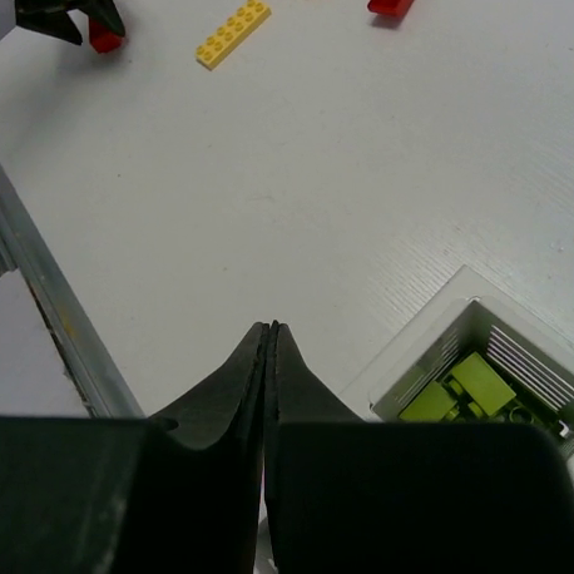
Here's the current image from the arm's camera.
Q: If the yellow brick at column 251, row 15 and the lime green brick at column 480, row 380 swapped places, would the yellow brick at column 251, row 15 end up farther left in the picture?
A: No
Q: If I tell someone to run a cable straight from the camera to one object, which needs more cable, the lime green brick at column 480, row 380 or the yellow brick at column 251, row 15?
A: The yellow brick
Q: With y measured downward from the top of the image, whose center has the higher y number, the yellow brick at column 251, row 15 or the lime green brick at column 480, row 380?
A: The lime green brick
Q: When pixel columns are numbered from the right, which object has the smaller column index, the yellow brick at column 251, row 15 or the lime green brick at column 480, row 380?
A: The lime green brick
